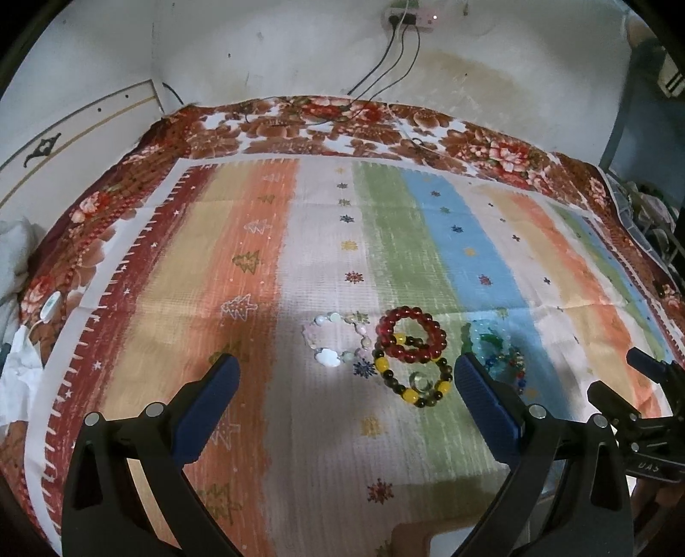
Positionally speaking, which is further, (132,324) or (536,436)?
(132,324)

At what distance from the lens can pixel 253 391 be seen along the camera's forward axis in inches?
8.16

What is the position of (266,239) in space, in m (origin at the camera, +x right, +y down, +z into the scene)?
(-0.111, -0.059, 0.346)

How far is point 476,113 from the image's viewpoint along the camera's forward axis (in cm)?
78.7

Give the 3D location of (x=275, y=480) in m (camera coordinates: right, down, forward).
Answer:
(-0.056, 0.152, 0.156)

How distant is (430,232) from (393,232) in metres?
0.07

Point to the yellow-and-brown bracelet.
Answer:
[410, 378]

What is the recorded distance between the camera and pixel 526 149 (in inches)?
28.27

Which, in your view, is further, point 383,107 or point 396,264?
point 383,107

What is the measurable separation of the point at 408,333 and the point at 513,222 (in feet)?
1.32

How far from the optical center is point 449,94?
748mm

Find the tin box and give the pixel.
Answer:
(428, 542)

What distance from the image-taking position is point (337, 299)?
292 millimetres

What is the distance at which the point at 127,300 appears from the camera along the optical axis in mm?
247

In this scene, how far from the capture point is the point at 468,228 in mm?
428

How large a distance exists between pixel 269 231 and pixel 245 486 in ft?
1.03

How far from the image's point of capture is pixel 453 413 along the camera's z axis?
21.3 centimetres

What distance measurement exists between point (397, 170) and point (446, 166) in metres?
0.19

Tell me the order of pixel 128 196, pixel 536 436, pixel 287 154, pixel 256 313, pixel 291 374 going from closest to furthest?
pixel 536 436
pixel 291 374
pixel 256 313
pixel 128 196
pixel 287 154
